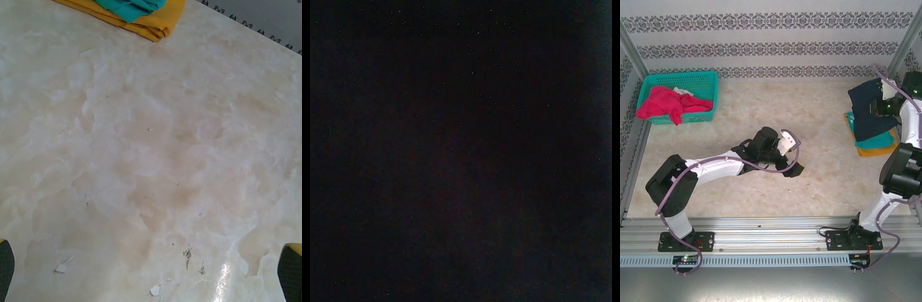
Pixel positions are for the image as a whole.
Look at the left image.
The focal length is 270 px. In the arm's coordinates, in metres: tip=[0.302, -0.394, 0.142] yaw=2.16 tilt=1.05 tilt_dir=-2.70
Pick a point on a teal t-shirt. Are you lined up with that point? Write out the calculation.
Teal t-shirt: pixel (127, 1)
Spot straight below the gripper: (101, 293)
Gap right in the image ≈ -0.005 m (measured in the arm's xy plane; from this camera angle, the point appears right of the landing spot)
Gap up in the image ≈ 0.303 m
Image right, in the arm's axes = (cos(yaw), sin(yaw)) = (cos(2.16), sin(2.16)) = (-0.556, 0.831)
Image up, in the arm's axes = (-sin(yaw), cos(yaw)) = (-0.831, -0.556)
Move = gap right · image right + gap up · image up = -0.005 · (-0.556, 0.831) + 0.303 · (-0.831, -0.556) = (-0.249, -0.173) m
Goal = tip + move = (0.302, -0.394) + (-0.249, -0.173) = (0.053, -0.567) m
Distance to move = √((-0.249)² + (-0.173)²) = 0.303 m
Lined up (within 0.02 m)? 0.303 ≥ 0.02, so no
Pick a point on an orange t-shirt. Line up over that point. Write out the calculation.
Orange t-shirt: pixel (155, 22)
Spot straight below the gripper: (101, 293)
Gap right in the image ≈ 0.032 m
Gap up in the image ≈ 0.298 m
Image right, in the arm's axes = (cos(yaw), sin(yaw)) = (cos(2.16), sin(2.16)) = (-0.556, 0.831)
Image up, in the arm's axes = (-sin(yaw), cos(yaw)) = (-0.831, -0.556)
Move = gap right · image right + gap up · image up = 0.032 · (-0.556, 0.831) + 0.298 · (-0.831, -0.556) = (-0.265, -0.139) m
Goal = tip + move = (0.302, -0.394) + (-0.265, -0.139) = (0.037, -0.533) m
Distance to move = √((-0.265)² + (-0.139)²) = 0.299 m
Lined up before the move (within 0.02 m)? 0.299 ≥ 0.02, so no
